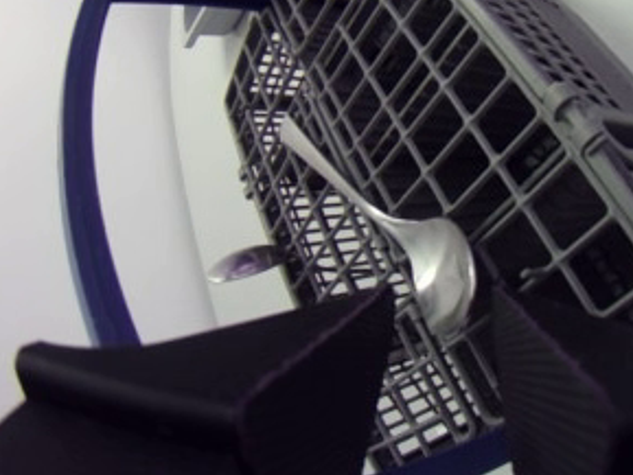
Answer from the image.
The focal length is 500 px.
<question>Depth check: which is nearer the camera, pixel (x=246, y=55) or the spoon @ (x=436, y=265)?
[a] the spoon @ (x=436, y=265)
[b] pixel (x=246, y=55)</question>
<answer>a</answer>
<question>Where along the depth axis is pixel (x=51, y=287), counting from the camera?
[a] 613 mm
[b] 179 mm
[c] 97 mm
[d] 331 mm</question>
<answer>a</answer>
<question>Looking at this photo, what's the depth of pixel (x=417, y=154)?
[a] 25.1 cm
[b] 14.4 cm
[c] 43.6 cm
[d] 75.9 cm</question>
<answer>b</answer>
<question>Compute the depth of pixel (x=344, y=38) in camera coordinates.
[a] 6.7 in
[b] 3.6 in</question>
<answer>a</answer>
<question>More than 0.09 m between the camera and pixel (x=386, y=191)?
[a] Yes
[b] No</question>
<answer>a</answer>
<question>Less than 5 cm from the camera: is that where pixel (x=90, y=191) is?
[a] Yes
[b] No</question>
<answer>b</answer>
